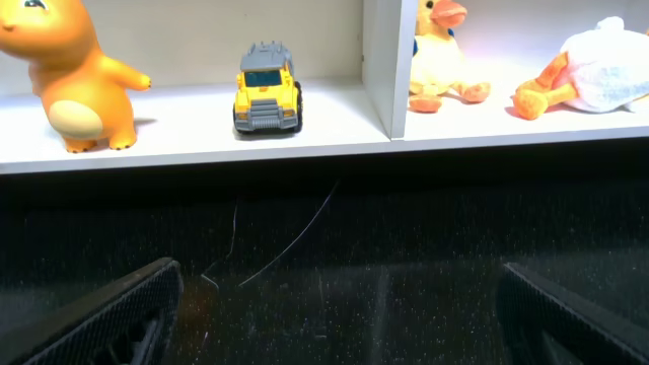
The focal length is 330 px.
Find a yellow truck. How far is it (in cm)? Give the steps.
Position in the image: (268, 89)
Opposite edges: (237, 87), (299, 87)
Size in the image = 299 − 237 = 62 px
Physical size ≈ 5.6 cm
Distance = focal length × physical size ÷ size in the image = 330 × 5.6 ÷ 62 = 29.8 cm
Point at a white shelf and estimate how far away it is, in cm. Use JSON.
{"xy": [377, 61], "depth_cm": 33.6}
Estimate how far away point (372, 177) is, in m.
0.425
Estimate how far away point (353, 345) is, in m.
0.238
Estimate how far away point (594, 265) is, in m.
0.292
